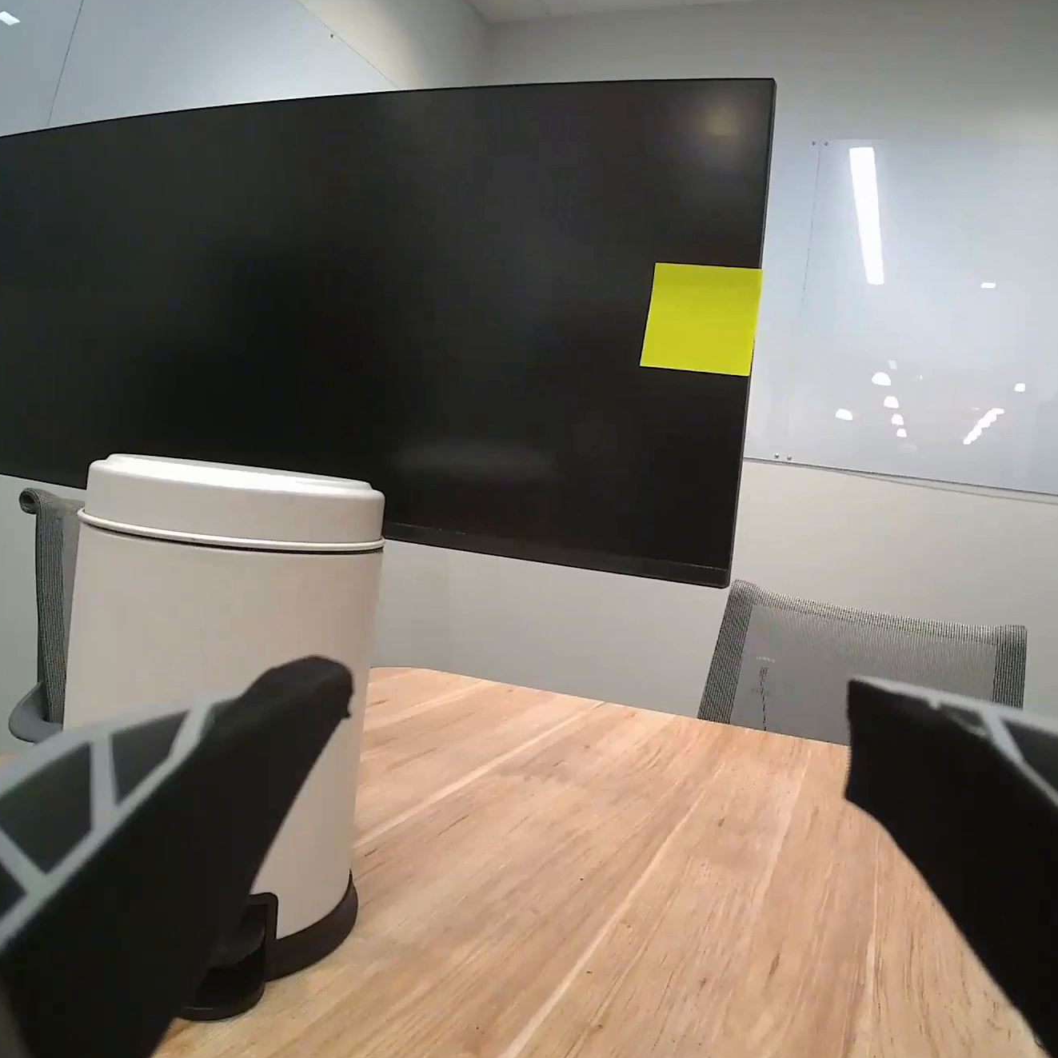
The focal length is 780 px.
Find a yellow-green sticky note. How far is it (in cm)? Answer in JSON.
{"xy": [697, 315], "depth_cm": 53.7}
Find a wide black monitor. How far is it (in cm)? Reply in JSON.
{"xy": [357, 315], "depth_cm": 61.4}
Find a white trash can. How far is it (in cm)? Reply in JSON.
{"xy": [220, 610], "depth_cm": 37.2}
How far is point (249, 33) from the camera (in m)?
2.219
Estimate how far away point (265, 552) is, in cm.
38.3
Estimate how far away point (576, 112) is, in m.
0.559
